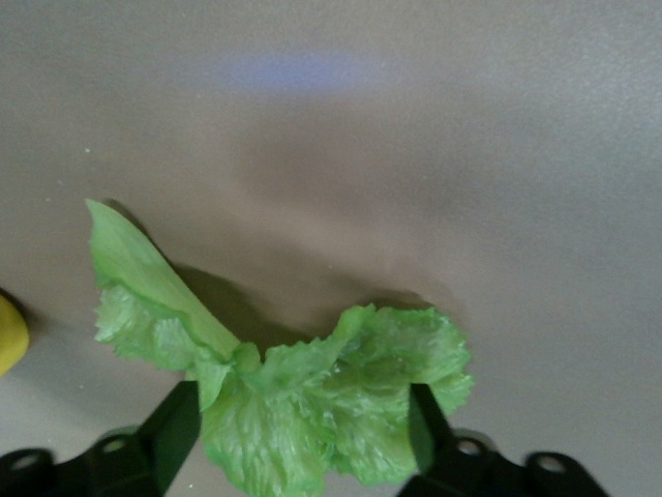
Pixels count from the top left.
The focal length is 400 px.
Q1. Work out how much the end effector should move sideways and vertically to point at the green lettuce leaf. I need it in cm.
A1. Left: 0.2cm; down: 1.1cm.

